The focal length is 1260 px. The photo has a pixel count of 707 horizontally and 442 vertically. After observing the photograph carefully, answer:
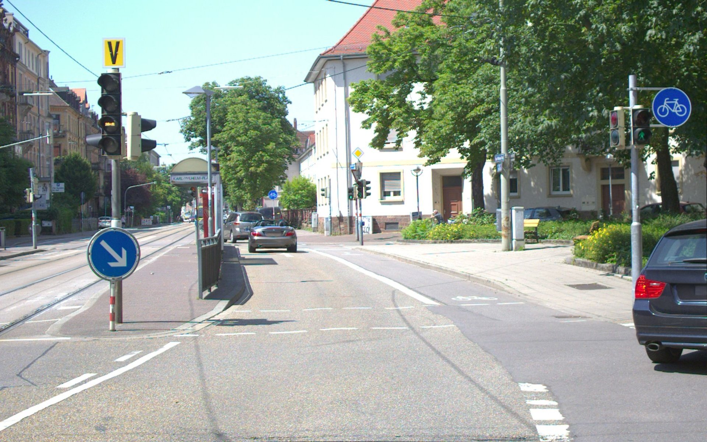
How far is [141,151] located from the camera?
54.7 feet

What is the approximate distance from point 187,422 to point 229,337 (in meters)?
6.32

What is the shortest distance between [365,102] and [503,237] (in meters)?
21.2

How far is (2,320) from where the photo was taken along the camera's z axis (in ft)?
60.2

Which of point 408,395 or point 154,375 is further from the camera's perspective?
point 154,375

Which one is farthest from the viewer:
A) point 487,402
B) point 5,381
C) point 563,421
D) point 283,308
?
point 283,308

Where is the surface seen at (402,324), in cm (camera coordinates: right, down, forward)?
(71, 150, 1764)

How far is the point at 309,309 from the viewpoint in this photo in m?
20.4

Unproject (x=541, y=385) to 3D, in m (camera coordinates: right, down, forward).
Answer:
(1.67, 1.46, 11.02)

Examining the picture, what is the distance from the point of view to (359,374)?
1188 centimetres

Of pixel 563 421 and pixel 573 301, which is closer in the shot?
pixel 563 421

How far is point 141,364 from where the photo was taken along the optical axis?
12.9 metres

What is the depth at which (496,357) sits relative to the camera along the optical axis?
516 inches

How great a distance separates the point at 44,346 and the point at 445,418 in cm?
662

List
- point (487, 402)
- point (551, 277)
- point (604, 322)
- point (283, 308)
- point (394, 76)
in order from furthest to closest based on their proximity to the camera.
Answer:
point (394, 76) → point (551, 277) → point (283, 308) → point (604, 322) → point (487, 402)

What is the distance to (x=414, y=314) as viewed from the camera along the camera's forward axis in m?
19.5

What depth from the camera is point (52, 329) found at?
54.2ft

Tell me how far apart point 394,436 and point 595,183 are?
2336 inches

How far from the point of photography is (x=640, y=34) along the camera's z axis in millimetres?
22706

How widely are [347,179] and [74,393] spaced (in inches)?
2429

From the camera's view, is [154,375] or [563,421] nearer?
[563,421]

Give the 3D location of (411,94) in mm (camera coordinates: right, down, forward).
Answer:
(3079, -6118, 63868)

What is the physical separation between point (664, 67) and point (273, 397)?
15254 mm
